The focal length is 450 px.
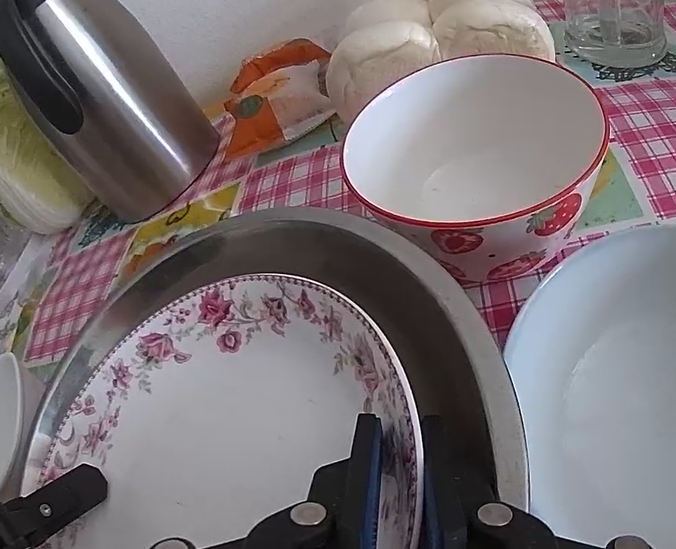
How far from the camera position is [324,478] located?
92 mm

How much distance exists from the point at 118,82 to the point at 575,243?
1.093 ft

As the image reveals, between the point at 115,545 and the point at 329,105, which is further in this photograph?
the point at 329,105

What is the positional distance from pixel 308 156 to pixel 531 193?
0.163m

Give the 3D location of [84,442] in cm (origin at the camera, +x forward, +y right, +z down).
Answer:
(17.8, -12.4, 7.6)

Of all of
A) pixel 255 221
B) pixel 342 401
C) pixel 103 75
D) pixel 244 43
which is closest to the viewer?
pixel 342 401

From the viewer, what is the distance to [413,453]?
102mm

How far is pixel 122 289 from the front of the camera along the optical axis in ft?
0.696

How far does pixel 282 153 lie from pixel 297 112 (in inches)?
1.34

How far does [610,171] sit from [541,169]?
0.043 meters

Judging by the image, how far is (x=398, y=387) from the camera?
11.7 centimetres

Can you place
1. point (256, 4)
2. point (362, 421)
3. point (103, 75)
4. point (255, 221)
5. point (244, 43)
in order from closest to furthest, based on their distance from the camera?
point (362, 421) → point (255, 221) → point (103, 75) → point (256, 4) → point (244, 43)

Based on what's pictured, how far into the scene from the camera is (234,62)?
46.4 cm

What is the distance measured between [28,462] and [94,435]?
1.75 inches

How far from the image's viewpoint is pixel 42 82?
0.727ft

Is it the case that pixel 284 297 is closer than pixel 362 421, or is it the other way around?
pixel 362 421

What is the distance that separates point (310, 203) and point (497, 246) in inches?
5.85

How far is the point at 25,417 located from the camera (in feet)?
0.640

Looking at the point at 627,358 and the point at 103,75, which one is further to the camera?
the point at 103,75

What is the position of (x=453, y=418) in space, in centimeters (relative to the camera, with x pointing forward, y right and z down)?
(11.1, 3.0, 3.8)

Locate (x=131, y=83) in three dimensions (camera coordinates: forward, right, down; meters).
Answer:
(0.306, -0.167, -0.153)

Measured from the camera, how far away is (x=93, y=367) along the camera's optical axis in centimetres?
19.5

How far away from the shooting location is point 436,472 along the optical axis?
0.288 ft
